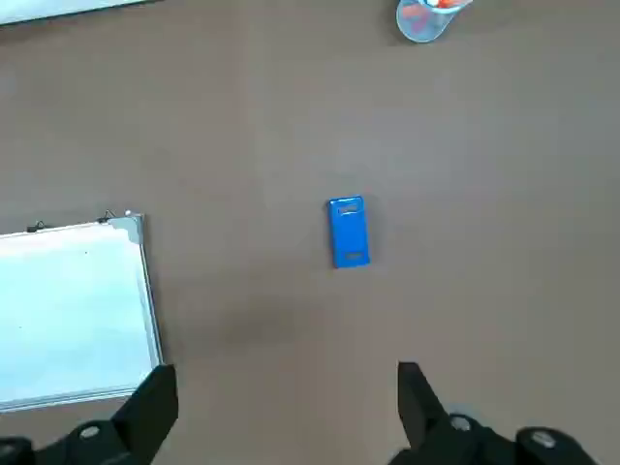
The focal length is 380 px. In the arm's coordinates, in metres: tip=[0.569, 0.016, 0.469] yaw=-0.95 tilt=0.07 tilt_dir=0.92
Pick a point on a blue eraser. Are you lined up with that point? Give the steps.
Blue eraser: pixel (347, 215)
Where the gripper would land: (312, 253)
Offset right in the image ~ 0.054 m
Offset up in the image ~ 0.061 m
Image right, in the arm's axes = (cos(yaw), sin(yaw)) = (cos(-0.95), sin(-0.95)) = (0.582, -0.813)
Image up, in the arm's axes = (-sin(yaw), cos(yaw)) = (0.813, 0.582)
Move = offset right * image right + offset up * image up = 0.054 * (0.582, -0.813) + 0.061 * (0.813, 0.582) = (0.081, -0.008) m
Goal = tip + move = (0.569, 0.016) + (0.081, -0.008) = (0.650, 0.008) m
Length of the move = sqrt(0.081**2 + (-0.008)**2) = 0.081 m
Lined up (within 0.02 m)? 0.081 >= 0.02, so no
